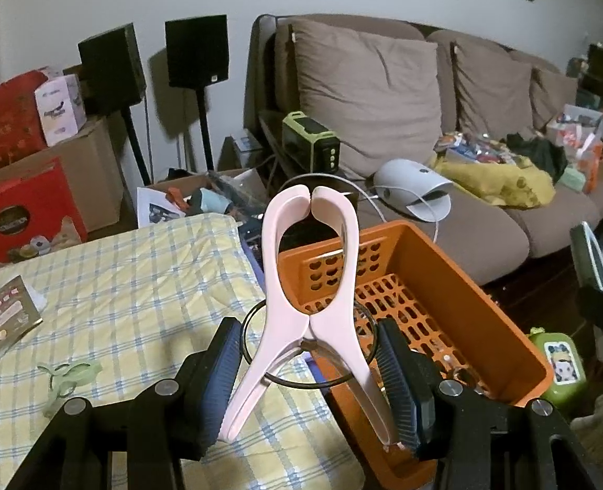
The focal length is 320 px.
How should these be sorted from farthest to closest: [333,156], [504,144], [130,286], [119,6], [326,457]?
[504,144] > [119,6] > [333,156] > [130,286] > [326,457]

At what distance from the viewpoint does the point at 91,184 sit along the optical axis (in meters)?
0.682

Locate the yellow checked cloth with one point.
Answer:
[127, 304]

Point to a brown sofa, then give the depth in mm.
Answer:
(415, 115), 960 mm

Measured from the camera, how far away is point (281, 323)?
0.110m

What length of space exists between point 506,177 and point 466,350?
68.3 cm

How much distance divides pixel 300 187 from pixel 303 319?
0.067 meters

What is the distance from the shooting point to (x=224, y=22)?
770mm

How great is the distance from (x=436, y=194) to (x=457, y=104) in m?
0.568

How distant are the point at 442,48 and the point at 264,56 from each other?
68.6cm

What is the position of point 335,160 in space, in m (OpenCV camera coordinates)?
(0.062, -0.159, 0.588)

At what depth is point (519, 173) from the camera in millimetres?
809

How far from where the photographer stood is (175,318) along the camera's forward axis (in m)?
0.323

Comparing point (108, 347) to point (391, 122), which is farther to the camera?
point (391, 122)

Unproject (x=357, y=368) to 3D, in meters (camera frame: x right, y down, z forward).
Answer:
(0.018, 0.040, 0.098)

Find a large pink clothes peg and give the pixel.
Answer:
[307, 304]

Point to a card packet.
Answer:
(9, 314)

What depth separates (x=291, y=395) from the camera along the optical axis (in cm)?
25.2

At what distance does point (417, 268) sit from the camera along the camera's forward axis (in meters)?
0.474

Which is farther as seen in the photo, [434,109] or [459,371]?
[434,109]

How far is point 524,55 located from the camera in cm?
118.6

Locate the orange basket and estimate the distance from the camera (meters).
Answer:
(483, 319), 0.361 meters
